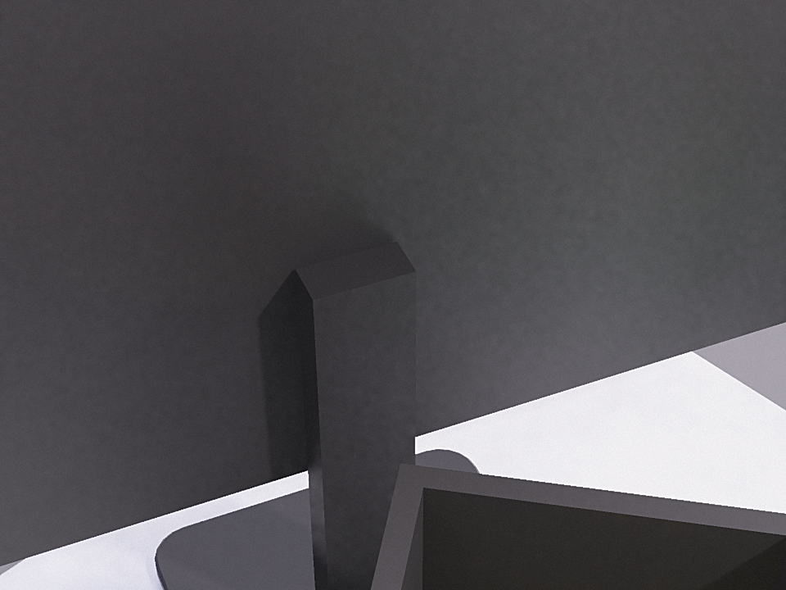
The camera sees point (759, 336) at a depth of 222 centimetres.
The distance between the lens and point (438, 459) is 107 centimetres.
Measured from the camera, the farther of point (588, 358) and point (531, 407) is point (531, 407).
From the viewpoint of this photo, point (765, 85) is 86 centimetres away.
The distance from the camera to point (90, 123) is 71 centimetres.
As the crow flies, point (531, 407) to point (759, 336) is 117 centimetres.
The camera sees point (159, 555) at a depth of 101 centimetres.
